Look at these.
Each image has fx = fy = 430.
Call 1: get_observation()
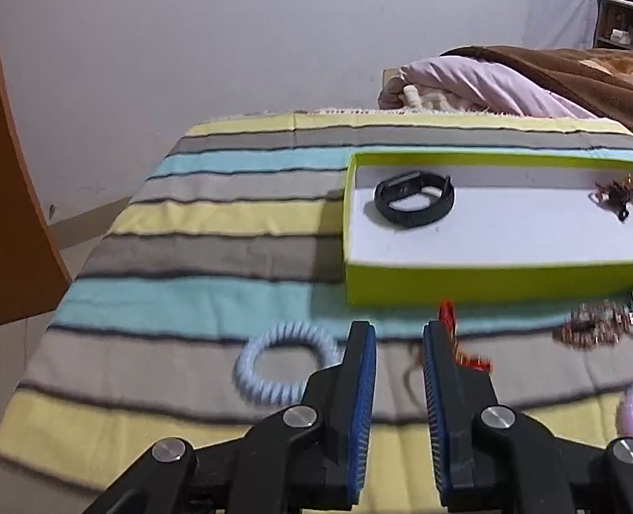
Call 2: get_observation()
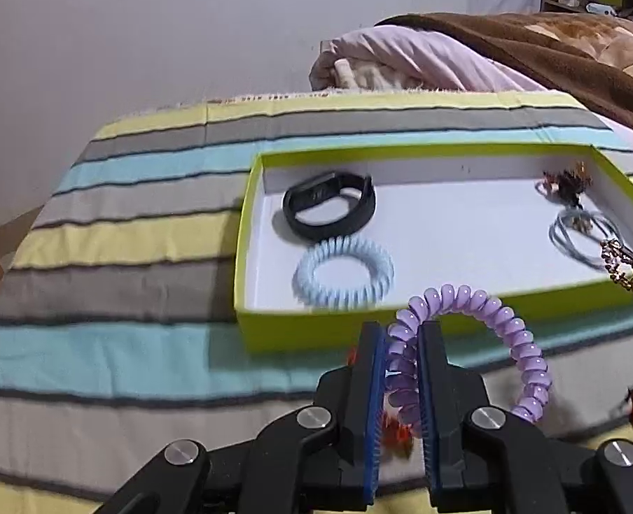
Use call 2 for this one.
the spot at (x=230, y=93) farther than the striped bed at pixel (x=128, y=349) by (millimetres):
1095
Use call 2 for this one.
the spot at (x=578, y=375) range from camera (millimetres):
189
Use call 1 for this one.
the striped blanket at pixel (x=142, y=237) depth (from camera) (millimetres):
327
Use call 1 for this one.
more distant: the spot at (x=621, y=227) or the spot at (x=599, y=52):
spot at (x=599, y=52)
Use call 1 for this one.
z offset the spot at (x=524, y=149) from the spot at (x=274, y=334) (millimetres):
172
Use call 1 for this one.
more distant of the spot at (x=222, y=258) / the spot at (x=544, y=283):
spot at (x=222, y=258)
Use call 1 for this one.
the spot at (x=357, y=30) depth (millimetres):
1327
